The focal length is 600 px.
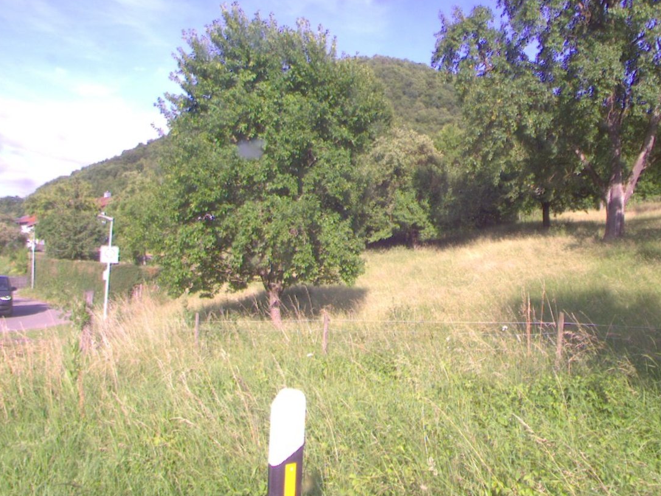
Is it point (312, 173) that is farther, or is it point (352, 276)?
point (312, 173)

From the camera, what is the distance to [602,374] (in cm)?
592

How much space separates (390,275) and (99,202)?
4941 cm

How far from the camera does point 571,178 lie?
29.3m

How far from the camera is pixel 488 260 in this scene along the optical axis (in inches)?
958

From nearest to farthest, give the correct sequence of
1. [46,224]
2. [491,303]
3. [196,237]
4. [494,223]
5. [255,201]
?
1. [196,237]
2. [255,201]
3. [491,303]
4. [494,223]
5. [46,224]

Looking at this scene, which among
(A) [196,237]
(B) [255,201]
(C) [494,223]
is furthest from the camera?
(C) [494,223]

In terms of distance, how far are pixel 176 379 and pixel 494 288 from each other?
13398 millimetres

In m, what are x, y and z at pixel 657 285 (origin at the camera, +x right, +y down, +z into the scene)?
(8.25, 0.91, 14.26)

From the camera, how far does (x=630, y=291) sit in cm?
1441

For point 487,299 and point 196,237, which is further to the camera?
point 487,299

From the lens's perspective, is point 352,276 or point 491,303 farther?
point 491,303

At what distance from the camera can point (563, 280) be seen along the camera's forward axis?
17.6 meters

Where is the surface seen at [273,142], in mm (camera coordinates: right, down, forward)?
(-1230, -2276, 13703)

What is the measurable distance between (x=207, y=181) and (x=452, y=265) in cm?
1673

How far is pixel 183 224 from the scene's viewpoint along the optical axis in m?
13.6

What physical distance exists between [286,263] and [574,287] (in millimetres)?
8204

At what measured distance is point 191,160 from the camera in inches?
541

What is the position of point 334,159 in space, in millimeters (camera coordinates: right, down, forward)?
(121, -2005, 14228)

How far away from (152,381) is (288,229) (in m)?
5.49

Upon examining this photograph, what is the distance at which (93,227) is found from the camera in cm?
5990

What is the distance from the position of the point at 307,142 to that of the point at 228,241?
3.03 metres

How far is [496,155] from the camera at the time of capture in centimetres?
2573
